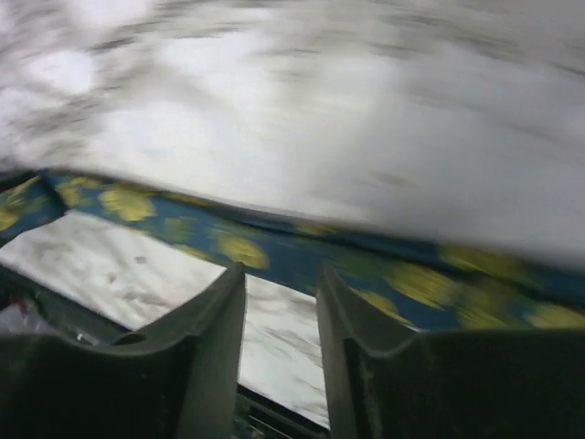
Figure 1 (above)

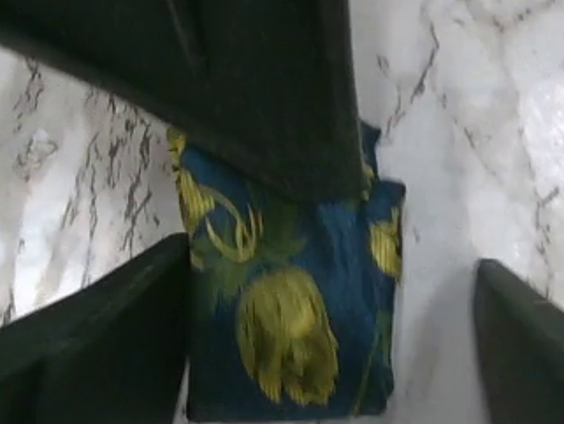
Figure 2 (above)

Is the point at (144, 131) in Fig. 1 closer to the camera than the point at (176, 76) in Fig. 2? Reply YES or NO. NO
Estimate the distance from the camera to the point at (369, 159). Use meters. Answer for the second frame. 0.145
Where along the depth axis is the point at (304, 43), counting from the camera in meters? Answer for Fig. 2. 0.104
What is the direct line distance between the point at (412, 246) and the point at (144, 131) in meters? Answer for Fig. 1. 0.158
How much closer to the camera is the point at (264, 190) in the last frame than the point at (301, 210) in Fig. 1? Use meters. 0.056
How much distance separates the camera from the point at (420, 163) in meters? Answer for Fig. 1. 0.137
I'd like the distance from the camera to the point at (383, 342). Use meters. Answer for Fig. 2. 0.130
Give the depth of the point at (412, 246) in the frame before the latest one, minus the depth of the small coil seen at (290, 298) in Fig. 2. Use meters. 0.034
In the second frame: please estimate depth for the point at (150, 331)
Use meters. 0.125
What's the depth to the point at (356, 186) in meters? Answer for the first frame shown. 0.156
